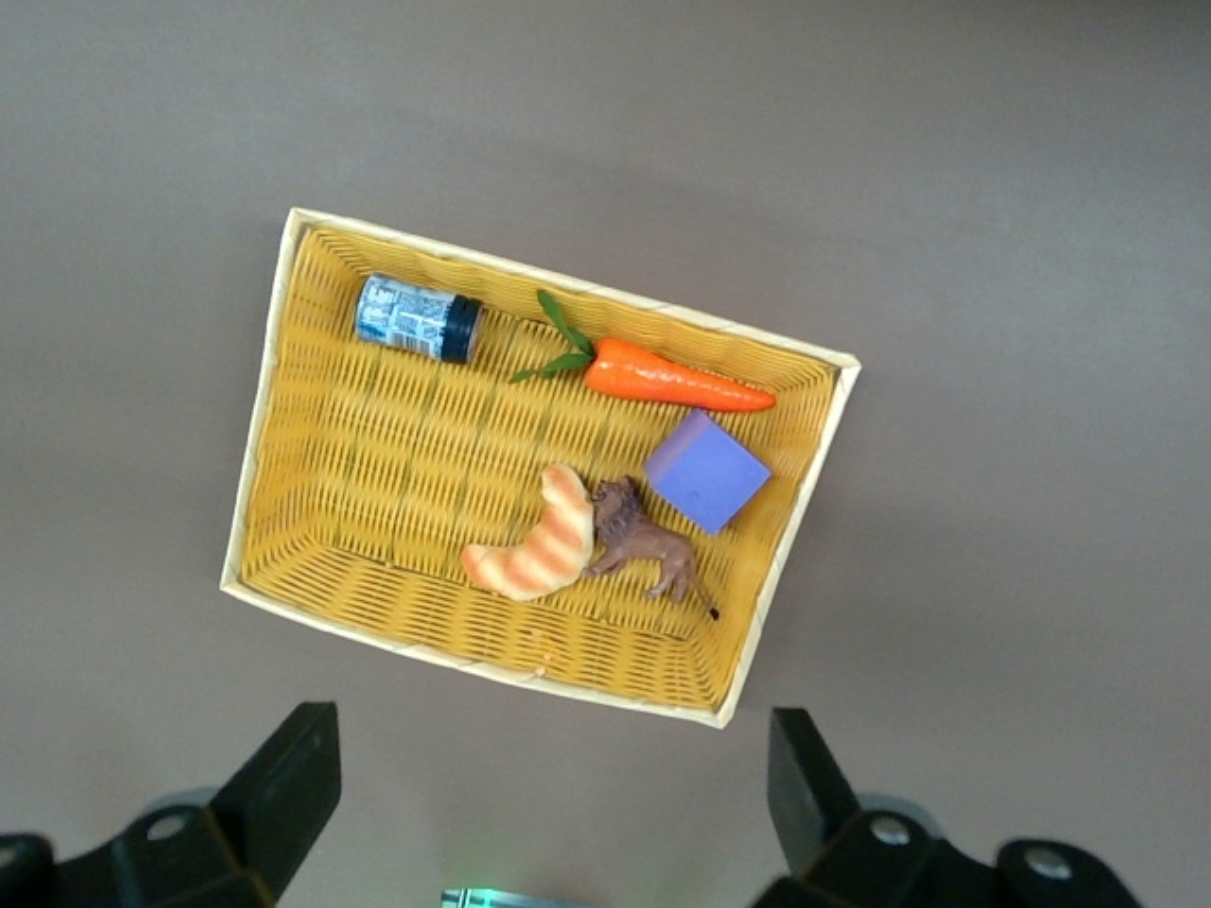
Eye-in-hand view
At the same range, which of the purple block seen at [701, 471] or the yellow wicker tray seen at [388, 458] would return fewer points to a depth camera? the purple block
If the yellow wicker tray seen at [388, 458] were pushed a little toward the left edge of the frame, would it get farther from the centre? yes
With a gradient filter shading the lower part of the frame, which of the orange toy carrot or the croissant receives heavier shading? the croissant
